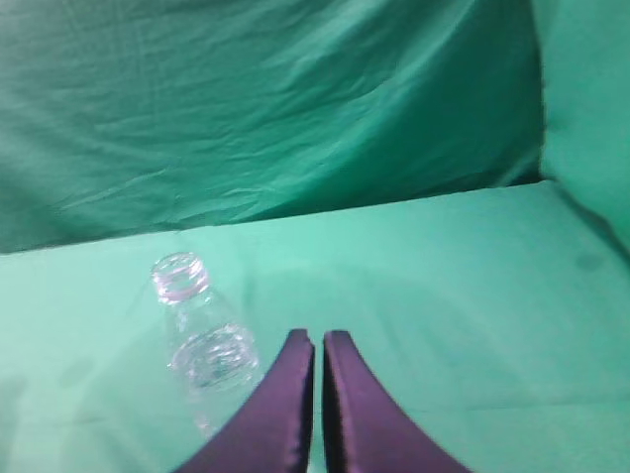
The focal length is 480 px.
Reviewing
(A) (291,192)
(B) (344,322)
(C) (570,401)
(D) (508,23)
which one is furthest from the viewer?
(A) (291,192)

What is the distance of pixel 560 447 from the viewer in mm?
337

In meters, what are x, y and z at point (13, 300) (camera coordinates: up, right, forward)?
(-0.082, -0.387, 0.636)

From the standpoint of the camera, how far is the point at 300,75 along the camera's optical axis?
631 millimetres

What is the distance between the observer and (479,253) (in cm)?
53.1

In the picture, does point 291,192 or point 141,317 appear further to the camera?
point 291,192

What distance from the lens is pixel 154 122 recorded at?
2.228 ft

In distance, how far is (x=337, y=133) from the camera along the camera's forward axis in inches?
26.10

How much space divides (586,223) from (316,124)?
35.0 cm

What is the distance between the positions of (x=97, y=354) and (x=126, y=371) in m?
0.052

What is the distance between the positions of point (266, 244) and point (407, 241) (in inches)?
7.25

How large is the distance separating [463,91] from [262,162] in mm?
288

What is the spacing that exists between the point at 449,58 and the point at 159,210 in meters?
0.469

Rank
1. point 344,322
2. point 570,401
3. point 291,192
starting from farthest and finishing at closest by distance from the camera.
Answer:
1. point 291,192
2. point 344,322
3. point 570,401

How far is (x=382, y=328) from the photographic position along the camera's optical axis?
466 millimetres

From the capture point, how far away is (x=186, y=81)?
0.648m

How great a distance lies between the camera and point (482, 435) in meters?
0.357

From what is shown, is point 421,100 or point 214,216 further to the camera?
point 214,216

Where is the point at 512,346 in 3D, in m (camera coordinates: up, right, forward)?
(-0.093, 0.167, 0.417)

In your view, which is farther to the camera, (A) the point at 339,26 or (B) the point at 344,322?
(A) the point at 339,26

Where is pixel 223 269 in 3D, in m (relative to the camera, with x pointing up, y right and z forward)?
(-0.041, -0.114, 0.609)

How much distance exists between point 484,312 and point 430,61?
0.327 m

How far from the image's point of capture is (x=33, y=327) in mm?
575
